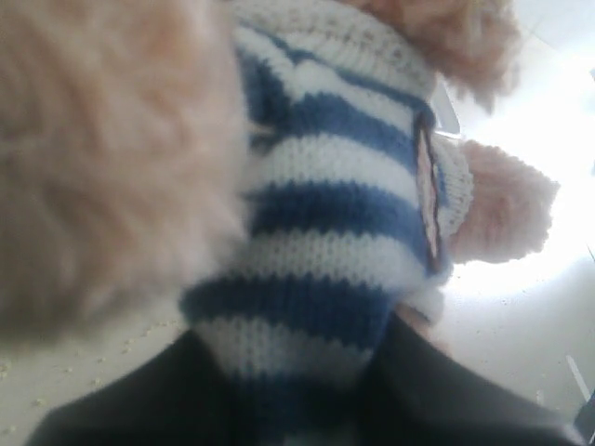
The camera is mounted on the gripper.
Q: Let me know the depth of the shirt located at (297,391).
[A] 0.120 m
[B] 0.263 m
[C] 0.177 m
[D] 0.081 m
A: D
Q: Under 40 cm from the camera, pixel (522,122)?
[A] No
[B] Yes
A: A
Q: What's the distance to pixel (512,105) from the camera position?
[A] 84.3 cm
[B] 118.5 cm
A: A
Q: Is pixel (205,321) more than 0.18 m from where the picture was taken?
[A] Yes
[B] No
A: B
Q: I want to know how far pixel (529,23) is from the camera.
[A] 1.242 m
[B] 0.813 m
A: A
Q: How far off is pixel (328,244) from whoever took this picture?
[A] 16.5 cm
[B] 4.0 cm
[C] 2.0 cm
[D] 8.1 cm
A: D
